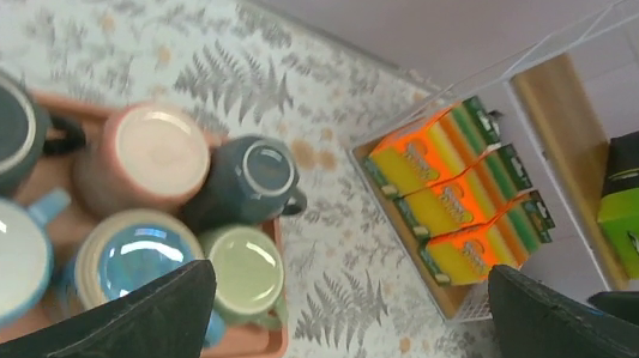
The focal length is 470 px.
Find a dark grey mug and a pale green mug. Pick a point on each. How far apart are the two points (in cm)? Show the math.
Dark grey mug: pixel (16, 123), depth ≈ 29.6 cm
Pale green mug: pixel (245, 255), depth ≈ 38.7 cm
Gap in the image plane ≈ 15.5 cm
Depth gap = 38.7 - 29.6 = 9.1 cm
Distance = √(gap in the image plane² + depth gap²) = √(15.5² + 9.1²) = 18.0 cm
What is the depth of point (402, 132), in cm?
61.2
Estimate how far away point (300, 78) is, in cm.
62.0
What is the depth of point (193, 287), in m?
0.132
